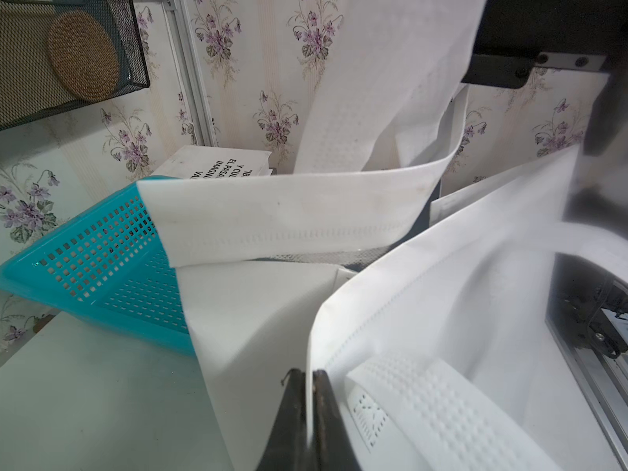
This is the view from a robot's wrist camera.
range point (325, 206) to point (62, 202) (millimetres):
526
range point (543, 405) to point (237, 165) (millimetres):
598
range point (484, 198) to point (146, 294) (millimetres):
456
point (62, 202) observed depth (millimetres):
424
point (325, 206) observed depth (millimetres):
101
